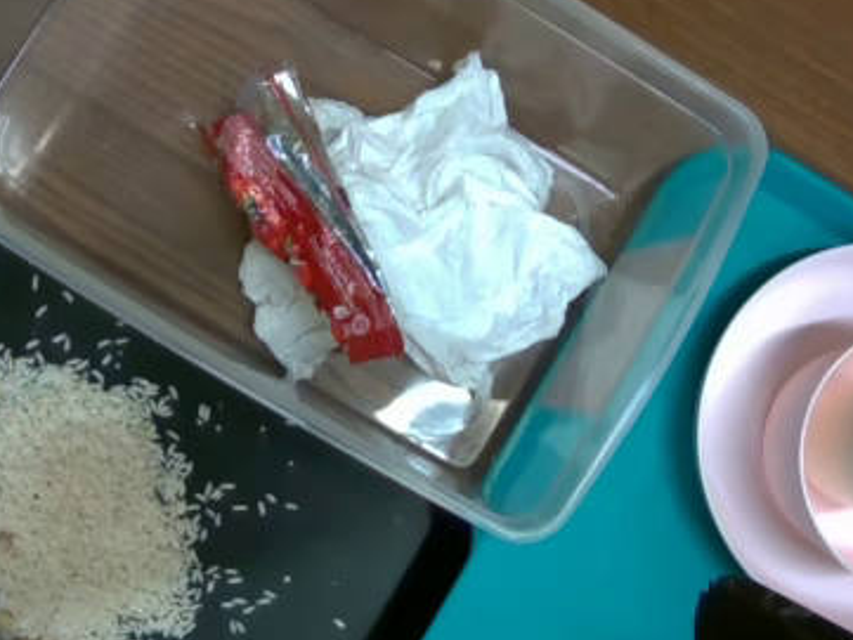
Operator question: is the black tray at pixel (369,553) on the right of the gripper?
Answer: yes
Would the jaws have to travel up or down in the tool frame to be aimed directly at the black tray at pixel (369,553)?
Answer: down
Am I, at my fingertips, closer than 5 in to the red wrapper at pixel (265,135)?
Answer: no
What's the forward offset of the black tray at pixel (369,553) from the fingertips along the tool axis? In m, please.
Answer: 0.21
